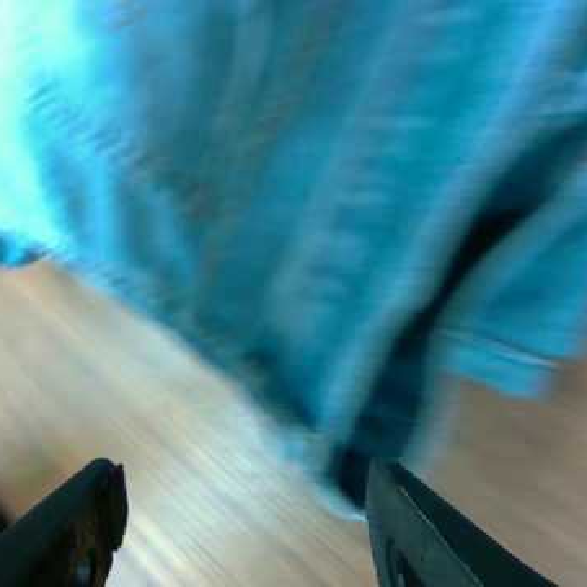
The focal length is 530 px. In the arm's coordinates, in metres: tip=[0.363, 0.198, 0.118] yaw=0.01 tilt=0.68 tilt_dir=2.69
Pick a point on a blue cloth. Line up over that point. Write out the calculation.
Blue cloth: pixel (346, 178)
Where the gripper would land: (442, 352)
Gap right in the picture ≈ -0.038 m
Gap up in the picture ≈ 0.061 m
Picture right, in the arm's axes = (cos(yaw), sin(yaw)) = (cos(0.01), sin(0.01)) = (1.000, 0.010)
Picture up, in the arm's axes = (-sin(yaw), cos(yaw)) = (-0.010, 1.000)
Move = gap right × picture right + gap up × picture up = -0.038 × (1.000, 0.010) + 0.061 × (-0.010, 1.000) = (-0.039, 0.061) m
Goal = tip + move = (0.363, 0.198) + (-0.039, 0.061) = (0.324, 0.259) m
Distance to move = √((-0.039)² + 0.061²) = 0.072 m
Lined up to begin with (within 0.02 m)? 0.072 ≥ 0.02, so no
